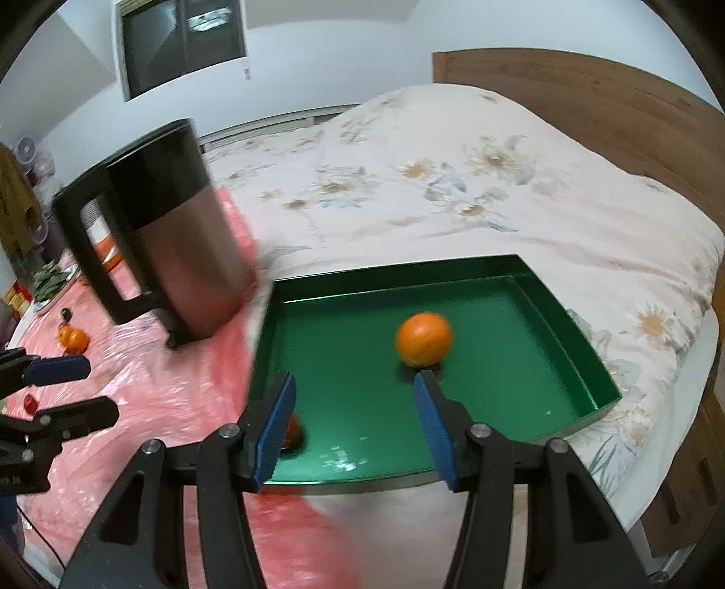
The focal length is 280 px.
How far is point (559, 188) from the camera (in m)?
0.41
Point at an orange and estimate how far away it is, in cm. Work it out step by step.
Position in the image: (424, 338)
Opposite edges: (396, 350), (451, 328)
Size in pixels = sqrt((451 - 396)^2 + (350 - 328)^2) = 59 px
Physical size: about 4.8 cm
Depth = focal length * physical size / size in pixels = 280 * 4.8 / 59 = 22.8 cm
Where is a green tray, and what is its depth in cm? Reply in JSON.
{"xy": [522, 369], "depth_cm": 21.9}
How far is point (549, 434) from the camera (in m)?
0.15
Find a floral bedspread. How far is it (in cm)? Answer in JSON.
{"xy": [424, 172], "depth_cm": 55.4}
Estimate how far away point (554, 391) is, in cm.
19.3
